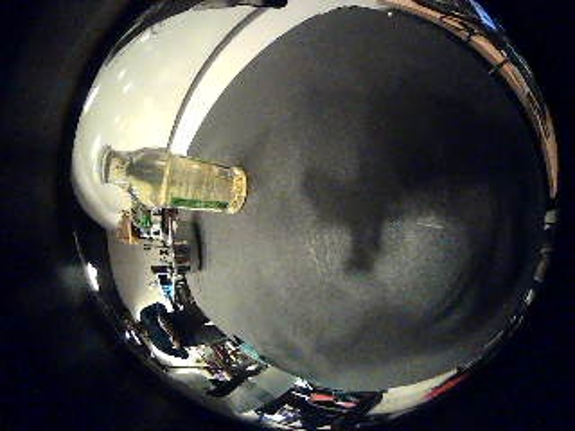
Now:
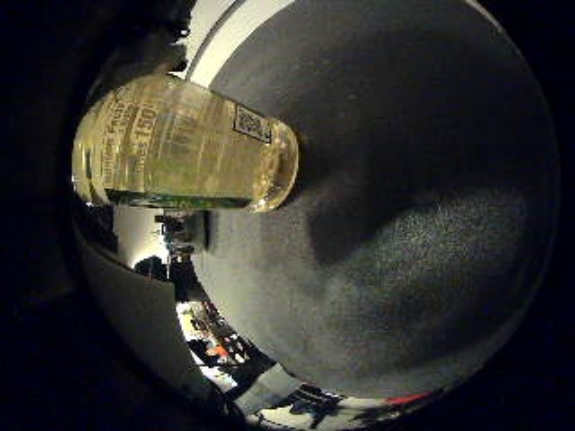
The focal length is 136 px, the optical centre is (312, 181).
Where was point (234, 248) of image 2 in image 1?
[214, 255]
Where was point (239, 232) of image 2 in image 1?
[215, 244]
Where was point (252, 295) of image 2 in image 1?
[223, 280]
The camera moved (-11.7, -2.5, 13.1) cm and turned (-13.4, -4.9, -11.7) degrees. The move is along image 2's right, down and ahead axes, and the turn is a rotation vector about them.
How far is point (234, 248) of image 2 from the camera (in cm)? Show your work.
Match in image 1: (214, 255)
Lens distortion: too large to triangulate
Depth by eye ≈ 14.1 cm
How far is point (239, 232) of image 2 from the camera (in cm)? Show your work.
Match in image 1: (215, 244)
Lens distortion: too large to triangulate
Depth by eye ≈ 13.5 cm
